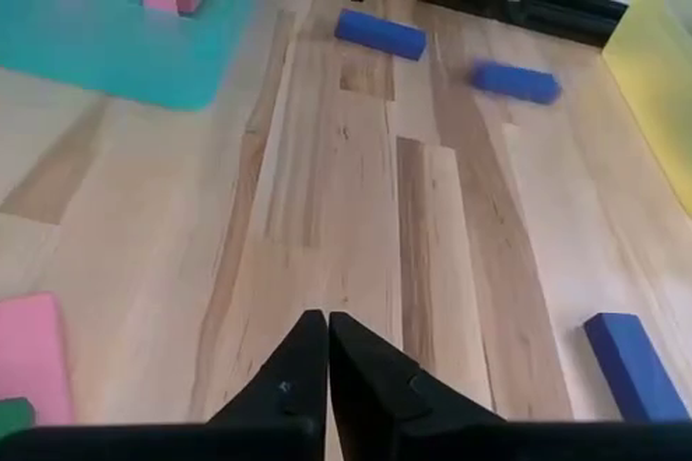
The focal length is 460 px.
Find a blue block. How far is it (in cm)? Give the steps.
Position in the image: (649, 400)
Edge pixels: (610, 383), (658, 359)
Span in pixels = √((658 - 610)² + (383 - 359)²) = 54 px
Real span ≈ 2.8 cm
Depth = focal length × real span / span in pixels = 460 × 2.8 / 54 = 23.9 cm
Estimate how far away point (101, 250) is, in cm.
22.4
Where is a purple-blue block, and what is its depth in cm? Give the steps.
Position in the image: (527, 84)
Edge pixels: (473, 73), (559, 91)
Span in pixels = √((559 - 473)² + (91 - 73)²) = 88 px
Real span ≈ 7.8 cm
Depth = focal length × real span / span in pixels = 460 × 7.8 / 88 = 40.8 cm
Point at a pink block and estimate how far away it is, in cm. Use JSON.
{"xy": [27, 363], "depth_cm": 17.1}
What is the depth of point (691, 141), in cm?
34.0
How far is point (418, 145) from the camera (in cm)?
32.0
